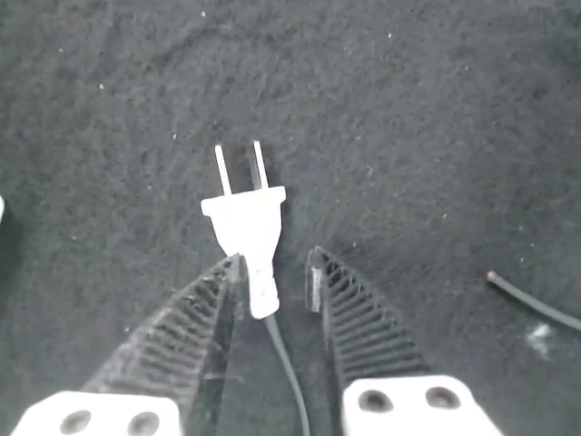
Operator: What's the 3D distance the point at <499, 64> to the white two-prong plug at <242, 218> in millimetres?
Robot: 95 millimeters
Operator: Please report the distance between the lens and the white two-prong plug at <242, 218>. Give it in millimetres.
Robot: 123 millimeters
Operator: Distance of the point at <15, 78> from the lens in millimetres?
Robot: 123 millimeters
